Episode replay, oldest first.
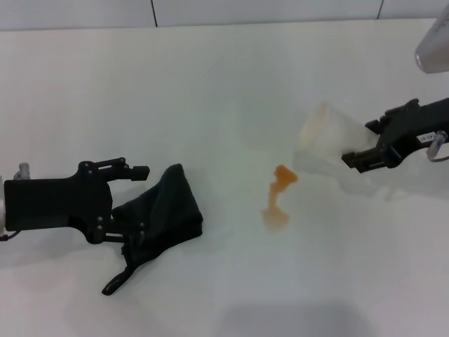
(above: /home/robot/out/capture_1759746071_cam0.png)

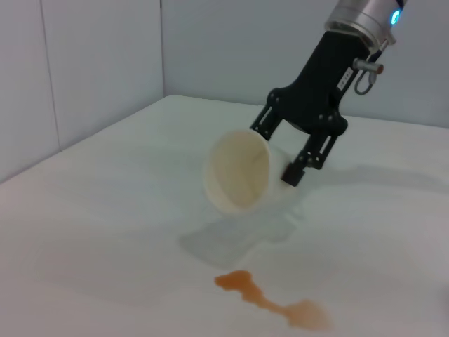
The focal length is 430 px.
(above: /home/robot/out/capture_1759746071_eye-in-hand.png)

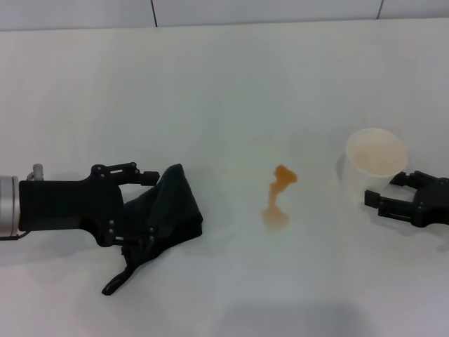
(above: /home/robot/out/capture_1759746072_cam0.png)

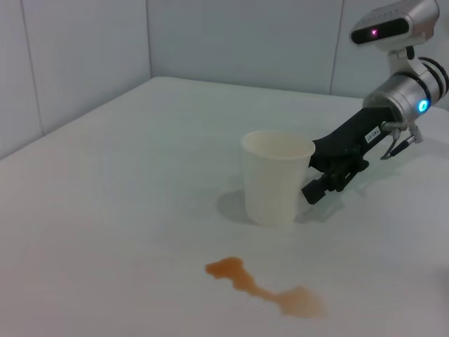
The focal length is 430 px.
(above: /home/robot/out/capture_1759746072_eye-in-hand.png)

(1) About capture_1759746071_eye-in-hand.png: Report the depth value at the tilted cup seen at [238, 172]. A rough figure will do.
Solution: 39cm
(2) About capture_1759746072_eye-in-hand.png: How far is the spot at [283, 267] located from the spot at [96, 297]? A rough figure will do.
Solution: 16cm
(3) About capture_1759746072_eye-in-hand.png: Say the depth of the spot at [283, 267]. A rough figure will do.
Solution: 37cm
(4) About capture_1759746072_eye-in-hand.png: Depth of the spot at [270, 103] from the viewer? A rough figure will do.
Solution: 79cm
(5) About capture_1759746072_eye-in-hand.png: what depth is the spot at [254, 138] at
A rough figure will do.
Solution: 43cm
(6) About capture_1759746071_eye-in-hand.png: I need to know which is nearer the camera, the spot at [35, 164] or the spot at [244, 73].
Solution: the spot at [35, 164]
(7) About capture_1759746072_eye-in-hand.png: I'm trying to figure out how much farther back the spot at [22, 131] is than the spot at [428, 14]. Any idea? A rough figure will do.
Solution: 11cm
